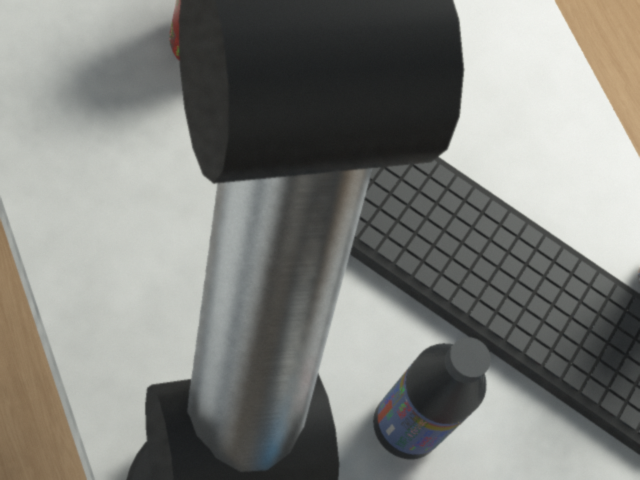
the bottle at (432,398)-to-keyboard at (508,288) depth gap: 17 centimeters
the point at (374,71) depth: 52 centimeters
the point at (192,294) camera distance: 102 centimeters
